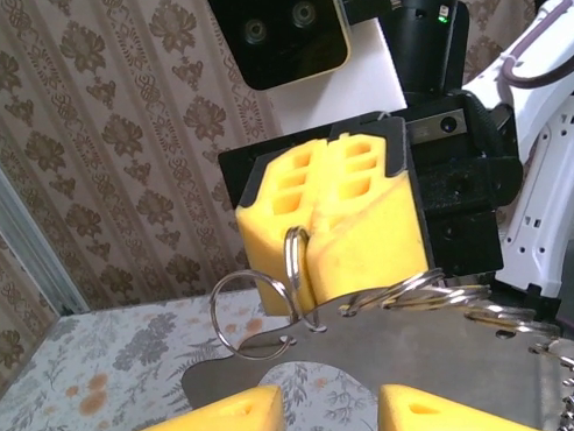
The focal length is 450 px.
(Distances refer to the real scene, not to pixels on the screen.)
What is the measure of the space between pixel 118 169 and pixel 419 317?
29.80 inches

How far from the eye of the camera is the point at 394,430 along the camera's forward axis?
73mm

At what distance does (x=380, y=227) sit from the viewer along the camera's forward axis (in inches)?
4.32

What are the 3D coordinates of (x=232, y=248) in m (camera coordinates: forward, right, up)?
(0.846, -0.099, -0.062)

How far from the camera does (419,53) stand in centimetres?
21.5

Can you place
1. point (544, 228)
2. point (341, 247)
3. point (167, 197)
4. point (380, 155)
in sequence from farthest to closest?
point (167, 197) → point (544, 228) → point (380, 155) → point (341, 247)

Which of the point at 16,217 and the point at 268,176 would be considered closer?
the point at 268,176

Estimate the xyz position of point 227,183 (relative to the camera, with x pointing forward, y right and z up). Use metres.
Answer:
(0.186, -0.023, 0.013)

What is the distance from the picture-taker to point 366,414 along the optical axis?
52.9cm

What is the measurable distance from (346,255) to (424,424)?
0.04 m

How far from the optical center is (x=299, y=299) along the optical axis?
10.5 cm

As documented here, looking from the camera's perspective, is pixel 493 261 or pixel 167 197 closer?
pixel 493 261

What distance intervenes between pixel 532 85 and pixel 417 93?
16.1 cm

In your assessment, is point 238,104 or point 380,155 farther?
point 238,104

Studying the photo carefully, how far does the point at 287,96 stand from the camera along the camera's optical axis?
7.01 inches

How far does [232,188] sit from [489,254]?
0.10 metres

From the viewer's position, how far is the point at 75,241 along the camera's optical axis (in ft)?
2.88

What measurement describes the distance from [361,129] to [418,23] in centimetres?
9.6

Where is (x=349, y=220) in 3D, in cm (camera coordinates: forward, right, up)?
(10.8, 1.5, -0.1)

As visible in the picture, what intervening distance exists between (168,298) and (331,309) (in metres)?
0.87

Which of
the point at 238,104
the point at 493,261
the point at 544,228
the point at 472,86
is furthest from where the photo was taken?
the point at 238,104

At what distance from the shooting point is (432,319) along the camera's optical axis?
0.355 ft

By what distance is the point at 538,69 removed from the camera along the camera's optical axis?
330 mm
